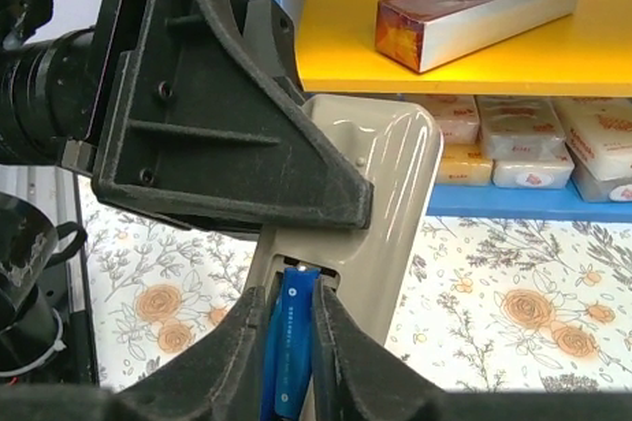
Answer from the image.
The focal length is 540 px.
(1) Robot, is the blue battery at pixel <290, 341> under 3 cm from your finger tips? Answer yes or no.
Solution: yes
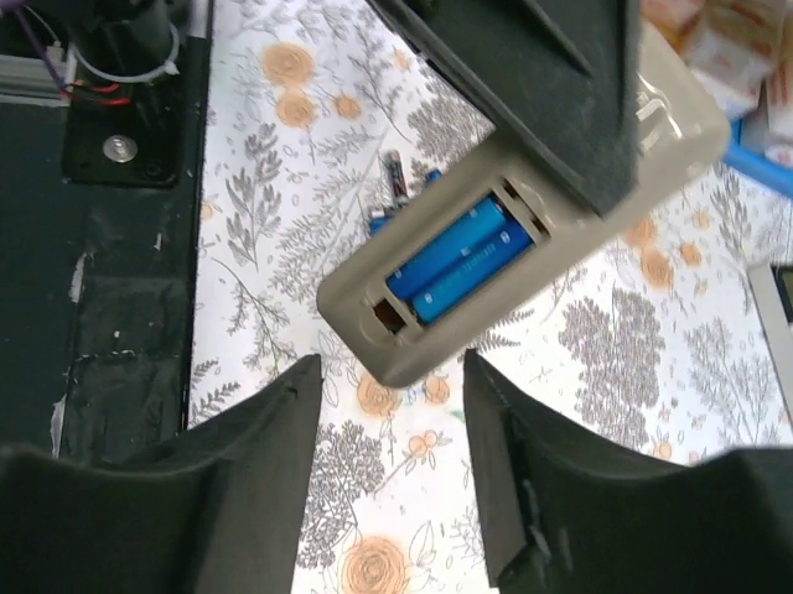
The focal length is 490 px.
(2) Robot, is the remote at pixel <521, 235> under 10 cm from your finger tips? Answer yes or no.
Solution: yes
